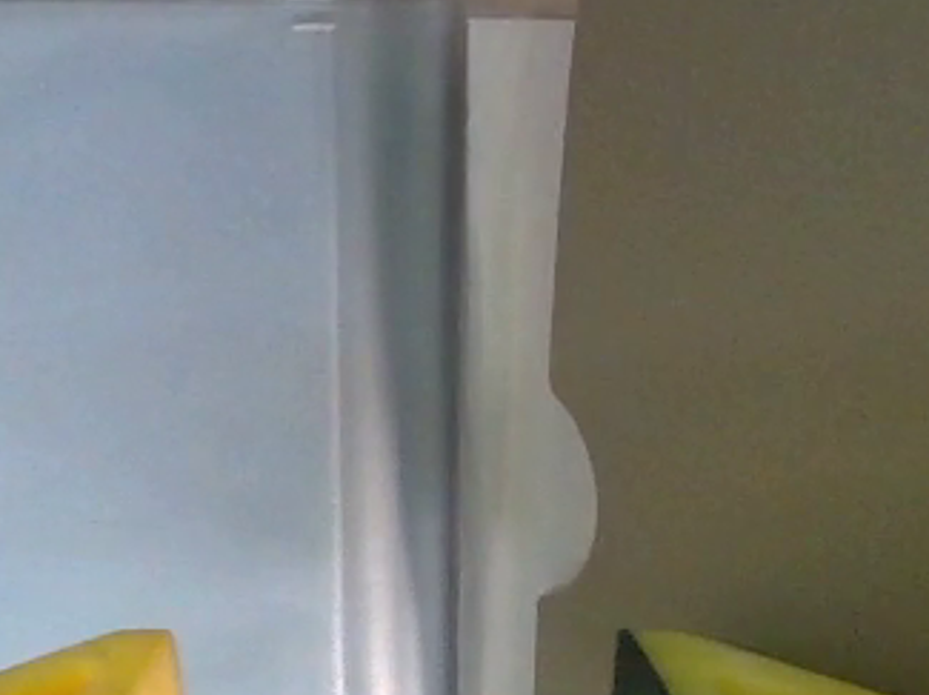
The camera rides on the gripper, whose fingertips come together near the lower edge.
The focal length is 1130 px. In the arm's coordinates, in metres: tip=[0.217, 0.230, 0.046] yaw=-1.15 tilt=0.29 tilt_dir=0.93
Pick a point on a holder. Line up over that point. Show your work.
Holder: pixel (910, 293)
Where the gripper would land: (438, 530)
Offset right in the picture ≈ 0.037 m
Offset up in the picture ≈ 0.035 m
Picture right, in the arm's axes = (cos(yaw), sin(yaw)) = (cos(-1.15), sin(-1.15)) = (0.408, -0.913)
Picture up, in the arm's axes = (-sin(yaw), cos(yaw)) = (0.913, 0.408)
Move = offset right · picture right + offset up · picture up = 0.037 · (0.408, -0.913) + 0.035 · (0.913, 0.408) = (0.047, -0.020) m
New position = tip + move = (0.217, 0.230) + (0.047, -0.020) = (0.264, 0.210) m
Distance to move = √(0.047² + (-0.020)²) = 0.051 m
Lined up before moving (within 0.02 m)? 0.051 ≥ 0.02, so no
